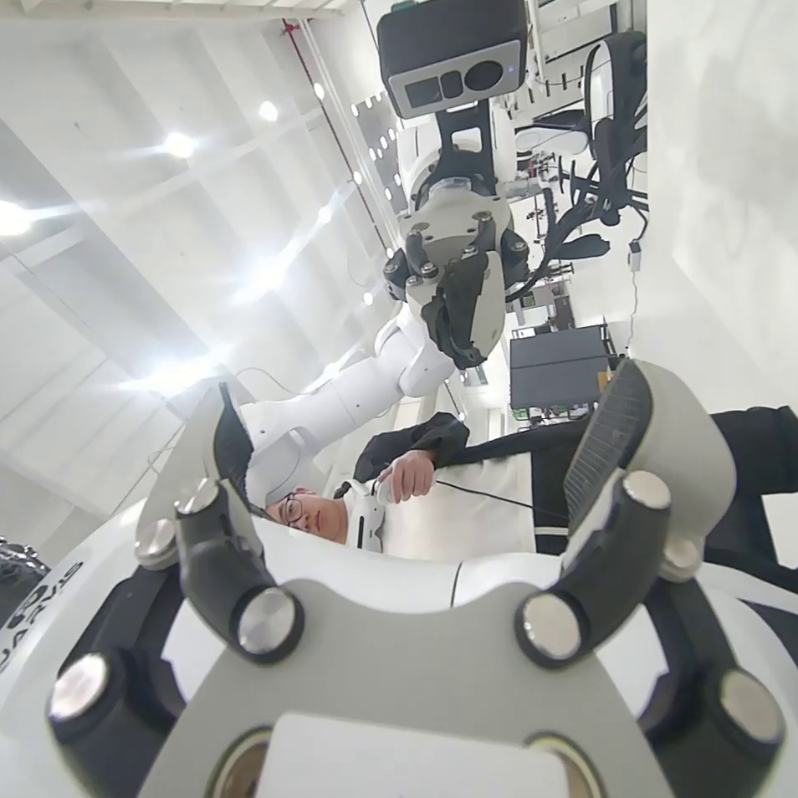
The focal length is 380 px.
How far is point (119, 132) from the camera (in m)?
3.870
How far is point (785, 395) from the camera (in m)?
0.210
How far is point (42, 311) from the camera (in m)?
3.652
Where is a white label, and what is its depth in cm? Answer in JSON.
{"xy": [330, 772], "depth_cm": 4.5}
